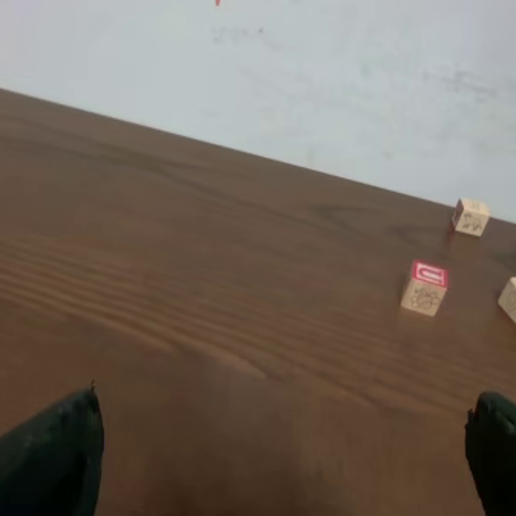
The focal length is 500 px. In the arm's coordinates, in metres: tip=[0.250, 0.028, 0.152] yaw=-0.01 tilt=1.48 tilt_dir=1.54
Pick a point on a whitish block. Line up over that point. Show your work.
Whitish block: at (424, 293)
Going straight down, the gripper lands: below the picture
Gap right in the picture ≈ 0.147 m
Gap up in the picture ≈ 0.262 m
Picture right, in the arm's axes = (cos(yaw), sin(yaw)) = (cos(-0.01), sin(-0.01)) = (1.000, -0.010)
Picture up, in the arm's axes = (-sin(yaw), cos(yaw)) = (0.010, 1.000)
Move = gap right × picture right + gap up × picture up = 0.147 × (1.000, -0.010) + 0.262 × (0.010, 1.000) = (0.150, 0.261) m
Target = tip + move = (0.250, 0.028) + (0.150, 0.261) = (0.400, 0.289) m
Length of the move = √(0.150² + 0.261²) = 0.301 m
Lined up before the move (within 0.02 m)? 0.301 ≥ 0.02, so no
